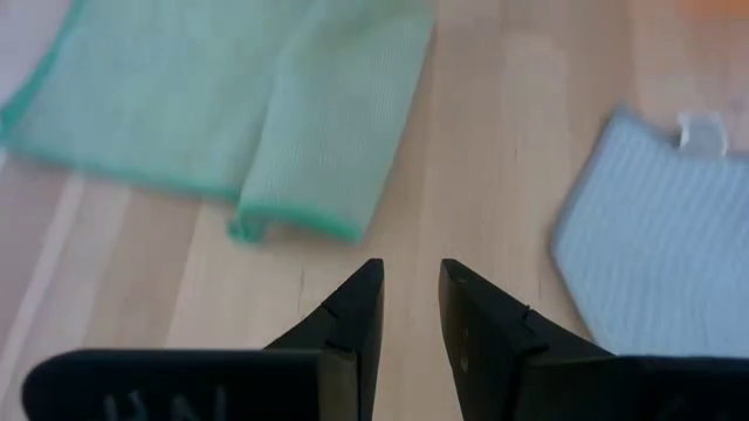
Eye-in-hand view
Which side edge of the frame is the green towel seen at x=253, y=105 farthest from: right or left?
right

To slide the green towel seen at x=253, y=105 away from the centre of the photo, which side of it should I push, left or right?
right

